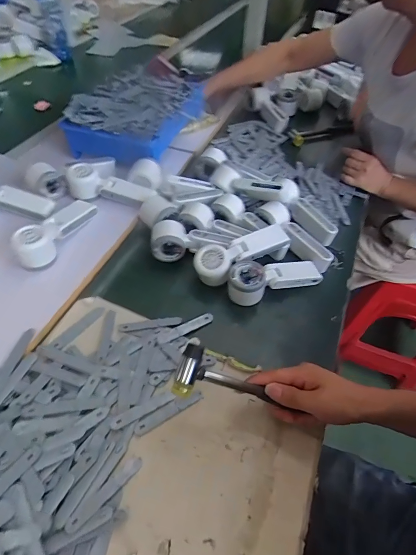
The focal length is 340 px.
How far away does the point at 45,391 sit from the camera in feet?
1.399

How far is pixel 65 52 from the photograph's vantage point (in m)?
1.056

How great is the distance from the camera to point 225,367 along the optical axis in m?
0.479

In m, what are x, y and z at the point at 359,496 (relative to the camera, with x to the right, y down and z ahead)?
(0.232, 0.335, 0.515)

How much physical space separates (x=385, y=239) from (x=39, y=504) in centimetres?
82.5

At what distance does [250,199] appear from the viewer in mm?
668

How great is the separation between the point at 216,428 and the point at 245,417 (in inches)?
1.61

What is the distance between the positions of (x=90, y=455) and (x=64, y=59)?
1171 mm

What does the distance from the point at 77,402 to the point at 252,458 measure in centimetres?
22.9

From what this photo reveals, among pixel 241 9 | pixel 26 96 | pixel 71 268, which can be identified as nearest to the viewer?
pixel 71 268

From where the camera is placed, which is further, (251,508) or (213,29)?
(213,29)

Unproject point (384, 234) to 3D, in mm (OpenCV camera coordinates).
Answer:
(418, -102, 797)

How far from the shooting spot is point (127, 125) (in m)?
0.661

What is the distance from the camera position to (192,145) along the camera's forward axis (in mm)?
785

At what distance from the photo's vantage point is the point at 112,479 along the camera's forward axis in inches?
15.19

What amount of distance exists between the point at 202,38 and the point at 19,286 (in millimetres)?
1378

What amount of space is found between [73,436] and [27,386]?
0.301 ft

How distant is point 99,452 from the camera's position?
40.0cm

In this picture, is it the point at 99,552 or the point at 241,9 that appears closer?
the point at 99,552

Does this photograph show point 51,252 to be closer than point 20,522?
No

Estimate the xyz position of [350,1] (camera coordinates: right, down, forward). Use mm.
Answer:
(477, -925, 1129)

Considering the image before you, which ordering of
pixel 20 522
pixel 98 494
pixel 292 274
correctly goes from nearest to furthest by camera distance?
pixel 20 522
pixel 98 494
pixel 292 274

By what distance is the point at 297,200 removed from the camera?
2.109ft
